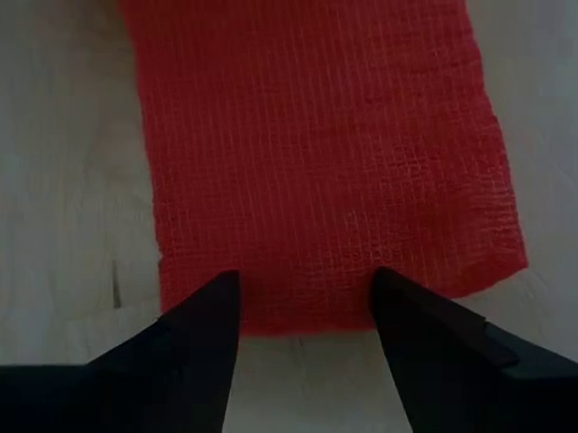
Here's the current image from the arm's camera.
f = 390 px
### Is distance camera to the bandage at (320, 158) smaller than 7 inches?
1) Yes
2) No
1)

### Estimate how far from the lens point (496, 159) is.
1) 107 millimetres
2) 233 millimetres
1)

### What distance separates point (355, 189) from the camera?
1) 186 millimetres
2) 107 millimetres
2)

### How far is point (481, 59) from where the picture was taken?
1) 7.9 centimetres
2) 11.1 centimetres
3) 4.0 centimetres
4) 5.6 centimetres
2)

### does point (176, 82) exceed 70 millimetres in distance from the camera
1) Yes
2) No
1)

